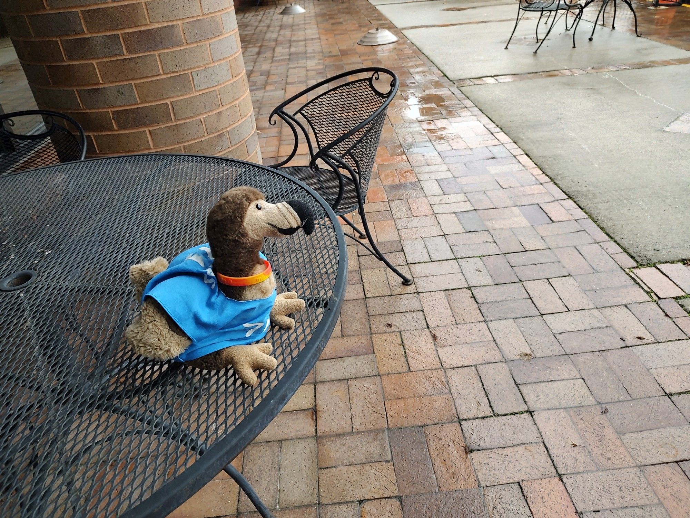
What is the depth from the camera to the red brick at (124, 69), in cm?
213.3
